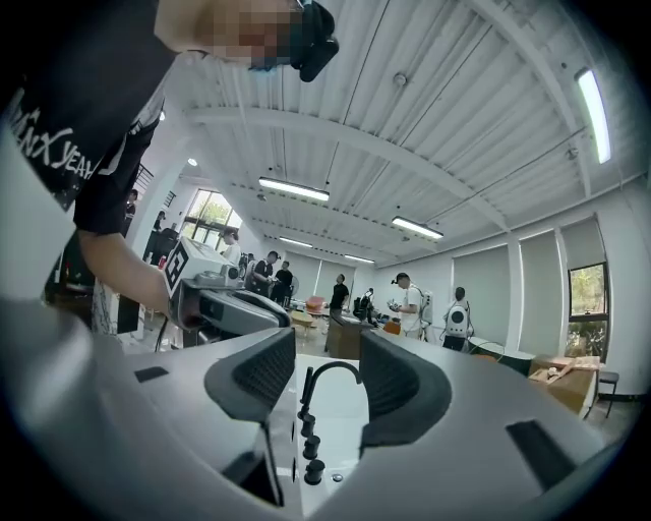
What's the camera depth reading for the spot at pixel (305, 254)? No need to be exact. 18 feet
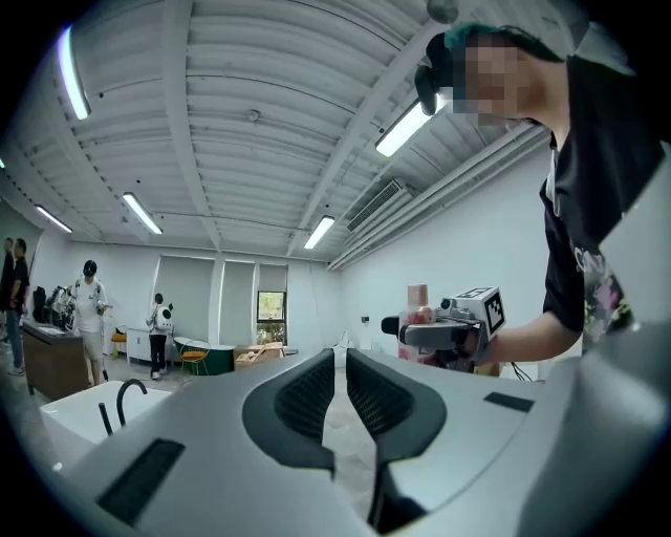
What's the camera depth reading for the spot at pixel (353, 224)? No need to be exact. 10 feet
